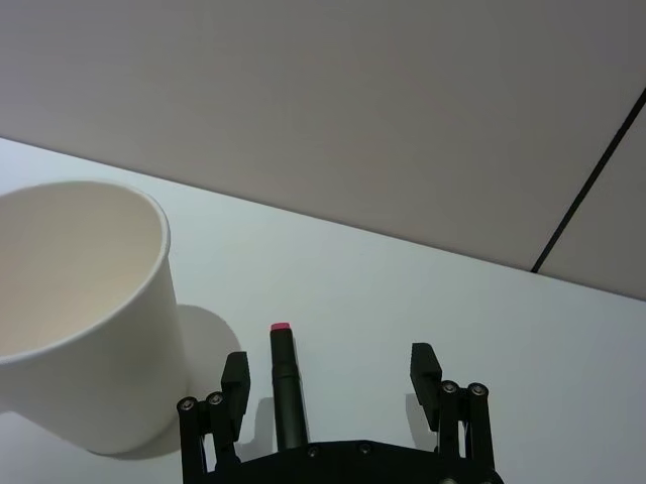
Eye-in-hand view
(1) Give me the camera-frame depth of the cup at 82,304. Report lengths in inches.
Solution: 7.9 inches.
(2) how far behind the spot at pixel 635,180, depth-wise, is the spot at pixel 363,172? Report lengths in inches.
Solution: 2.6 inches.
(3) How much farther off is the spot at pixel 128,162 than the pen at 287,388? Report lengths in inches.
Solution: 6.4 inches.
